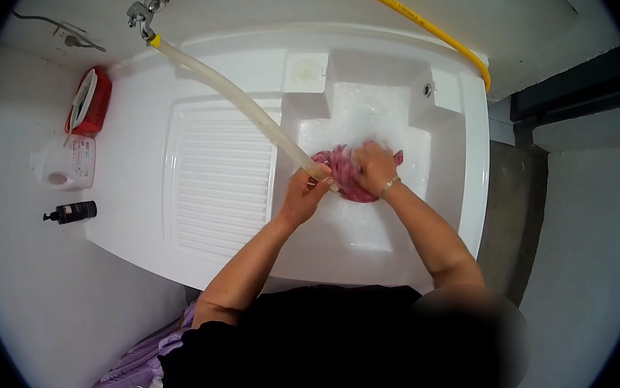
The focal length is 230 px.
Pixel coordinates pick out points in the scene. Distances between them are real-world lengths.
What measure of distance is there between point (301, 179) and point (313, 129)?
25.2 centimetres

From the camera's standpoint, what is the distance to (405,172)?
563 millimetres

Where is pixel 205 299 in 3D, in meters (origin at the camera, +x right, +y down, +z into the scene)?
(-0.170, 0.173, 0.309)

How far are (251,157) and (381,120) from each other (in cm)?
34.0

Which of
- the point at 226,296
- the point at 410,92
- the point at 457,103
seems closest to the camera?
the point at 226,296

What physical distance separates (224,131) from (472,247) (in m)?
0.597

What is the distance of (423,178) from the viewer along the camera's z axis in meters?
0.556

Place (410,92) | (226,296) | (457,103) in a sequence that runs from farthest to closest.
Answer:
1. (410,92)
2. (457,103)
3. (226,296)

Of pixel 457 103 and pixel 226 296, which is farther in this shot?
pixel 457 103

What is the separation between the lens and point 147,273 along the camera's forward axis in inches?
29.03

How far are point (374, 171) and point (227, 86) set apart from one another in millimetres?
325

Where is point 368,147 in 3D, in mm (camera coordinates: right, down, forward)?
(125, -98, 462)

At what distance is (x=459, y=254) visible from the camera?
292mm

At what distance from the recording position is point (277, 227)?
367mm

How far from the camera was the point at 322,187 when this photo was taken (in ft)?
1.260

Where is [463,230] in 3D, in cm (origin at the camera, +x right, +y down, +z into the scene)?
(32.6, 8.1, 39.4)

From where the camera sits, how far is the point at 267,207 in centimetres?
44.7

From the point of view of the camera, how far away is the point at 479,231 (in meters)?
0.383

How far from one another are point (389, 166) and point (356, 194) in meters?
0.108

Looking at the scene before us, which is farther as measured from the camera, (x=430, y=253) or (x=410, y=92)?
(x=410, y=92)

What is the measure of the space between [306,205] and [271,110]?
0.213 meters

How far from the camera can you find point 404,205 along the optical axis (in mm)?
394
